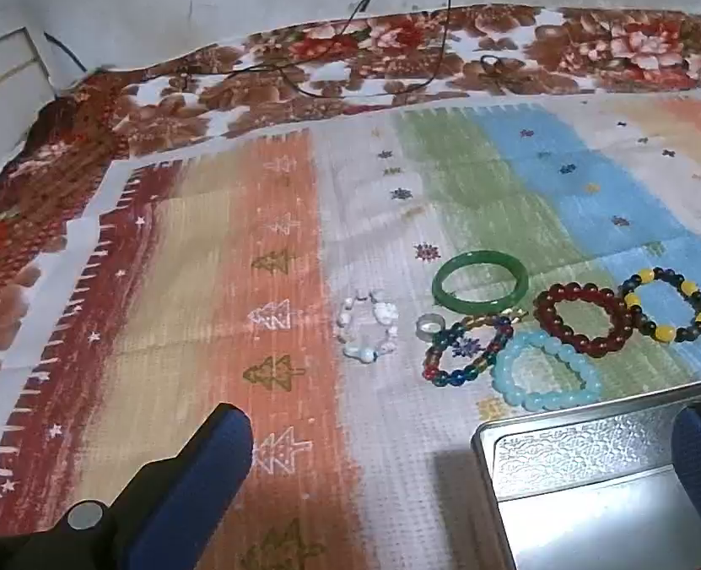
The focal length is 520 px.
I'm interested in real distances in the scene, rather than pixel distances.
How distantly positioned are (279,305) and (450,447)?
0.19 metres

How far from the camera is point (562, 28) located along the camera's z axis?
3.004 feet

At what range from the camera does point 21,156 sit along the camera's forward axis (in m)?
0.82

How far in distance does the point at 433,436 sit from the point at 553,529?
90mm

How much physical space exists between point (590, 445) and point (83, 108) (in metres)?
1.03

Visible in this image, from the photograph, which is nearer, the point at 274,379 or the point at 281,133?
the point at 274,379

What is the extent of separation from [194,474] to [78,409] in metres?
0.31

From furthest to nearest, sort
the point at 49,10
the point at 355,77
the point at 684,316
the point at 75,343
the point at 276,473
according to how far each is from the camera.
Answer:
the point at 49,10 > the point at 355,77 > the point at 75,343 > the point at 684,316 > the point at 276,473

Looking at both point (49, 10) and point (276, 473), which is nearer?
point (276, 473)

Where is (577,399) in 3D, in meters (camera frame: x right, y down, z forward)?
(0.136, 0.072, 0.289)

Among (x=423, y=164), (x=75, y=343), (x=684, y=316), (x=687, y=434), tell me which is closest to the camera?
(x=687, y=434)

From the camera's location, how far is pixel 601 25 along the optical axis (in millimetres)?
899

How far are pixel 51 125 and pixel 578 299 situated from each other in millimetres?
990

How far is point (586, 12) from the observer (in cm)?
92.7

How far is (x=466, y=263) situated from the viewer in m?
0.42

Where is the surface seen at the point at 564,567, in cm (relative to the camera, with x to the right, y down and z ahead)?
(9.5, 13.6, 20.5)

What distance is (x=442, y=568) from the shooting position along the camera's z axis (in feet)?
0.71

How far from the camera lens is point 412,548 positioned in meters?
0.23

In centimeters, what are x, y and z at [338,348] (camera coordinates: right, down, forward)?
(-0.9, 4.4, 36.3)

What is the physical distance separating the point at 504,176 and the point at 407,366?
11.66 inches

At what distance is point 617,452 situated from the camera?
0.22 metres

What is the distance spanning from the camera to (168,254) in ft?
1.64

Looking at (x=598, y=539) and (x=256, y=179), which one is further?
(x=256, y=179)
